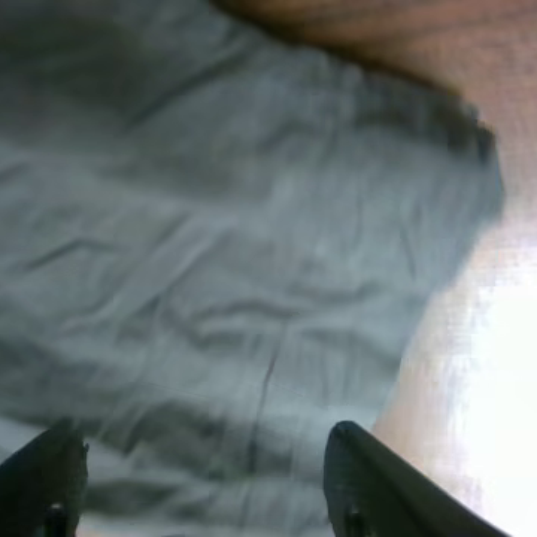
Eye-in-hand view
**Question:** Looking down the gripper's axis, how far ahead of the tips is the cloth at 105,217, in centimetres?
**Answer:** 11.5 centimetres

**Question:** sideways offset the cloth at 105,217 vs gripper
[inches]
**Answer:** 1.6 inches left

